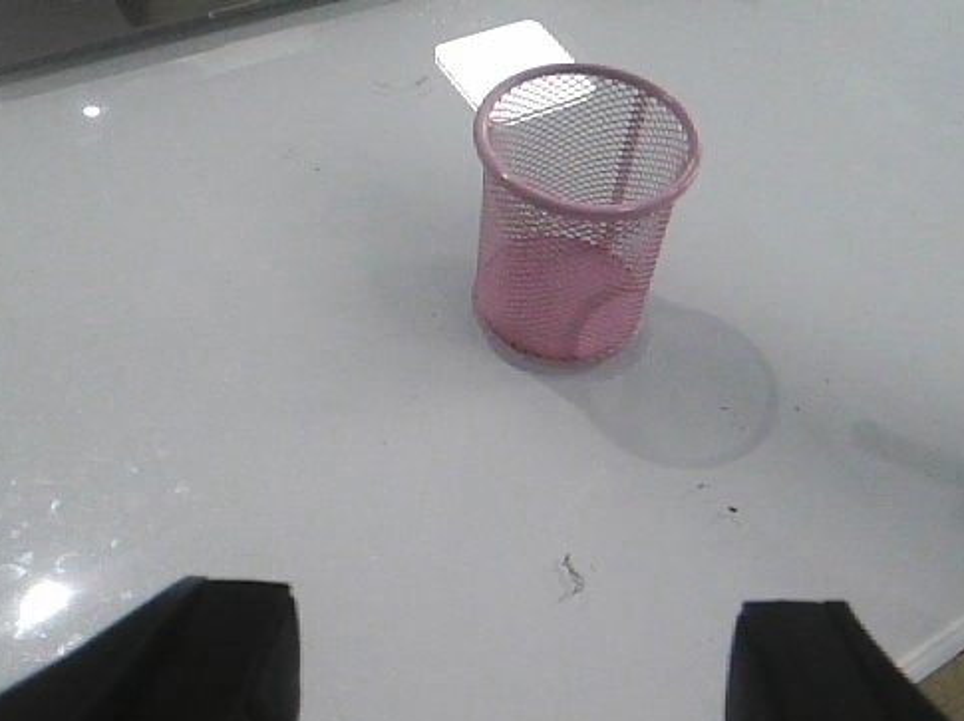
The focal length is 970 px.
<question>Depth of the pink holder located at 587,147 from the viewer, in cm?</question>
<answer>42.9 cm</answer>
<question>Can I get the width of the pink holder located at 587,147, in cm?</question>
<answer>7.5 cm</answer>
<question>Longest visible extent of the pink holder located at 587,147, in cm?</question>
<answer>12.4 cm</answer>
